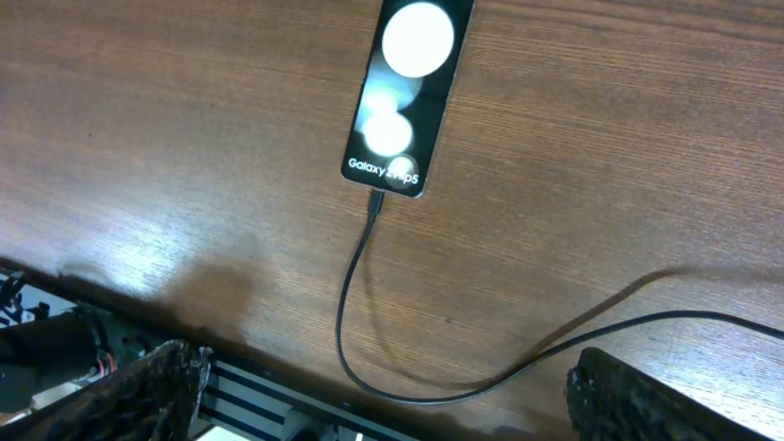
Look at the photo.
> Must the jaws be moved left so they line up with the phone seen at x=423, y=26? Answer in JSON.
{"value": false}
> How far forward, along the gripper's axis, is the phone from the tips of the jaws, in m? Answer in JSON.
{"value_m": 0.264}
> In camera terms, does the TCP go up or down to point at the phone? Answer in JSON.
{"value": "up"}
